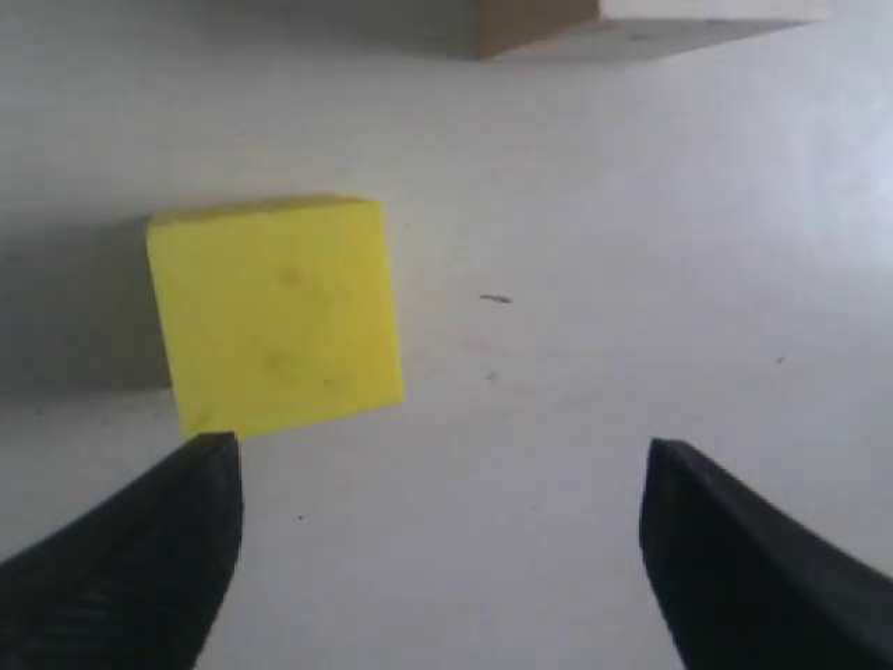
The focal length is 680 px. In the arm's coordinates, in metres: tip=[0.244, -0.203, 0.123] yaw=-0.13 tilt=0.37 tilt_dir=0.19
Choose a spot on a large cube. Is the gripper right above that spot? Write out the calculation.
Large cube: at (274, 293)
Spot straight below the gripper: (353, 357)
Error right in the image ≈ -0.020 m
Error up in the image ≈ 0.019 m
Image right, in the arm's axes = (cos(yaw), sin(yaw)) = (cos(-0.13), sin(-0.13)) = (0.992, -0.130)
Image up, in the arm's axes = (-sin(yaw), cos(yaw)) = (0.130, 0.992)
Move = error right * image right + error up * image up = -0.020 * (0.992, -0.130) + 0.019 * (0.130, 0.992) = (-0.017, 0.021) m
Target = tip + move = (0.244, -0.203) + (-0.017, 0.021) = (0.227, -0.182) m
Distance to move = sqrt((-0.017)^2 + 0.021^2) = 0.027 m
Lined up (within 0.02 m)? 0.027 >= 0.02, so no
